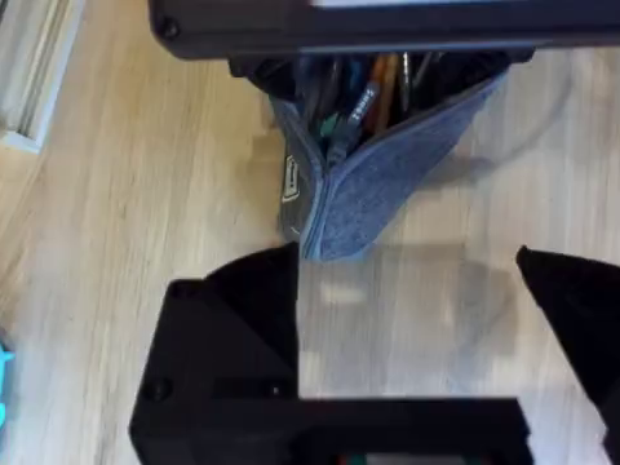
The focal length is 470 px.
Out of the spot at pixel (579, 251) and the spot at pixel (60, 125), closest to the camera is the spot at pixel (579, 251).
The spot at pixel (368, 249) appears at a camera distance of 38.3 centimetres.
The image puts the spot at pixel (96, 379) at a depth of 39.4 centimetres.
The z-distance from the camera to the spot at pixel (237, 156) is 40.4 centimetres.
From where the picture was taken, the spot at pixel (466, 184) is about 38.2 centimetres away.
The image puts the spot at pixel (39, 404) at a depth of 39.7 centimetres.
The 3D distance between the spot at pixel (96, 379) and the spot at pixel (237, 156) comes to 22.3 centimetres.
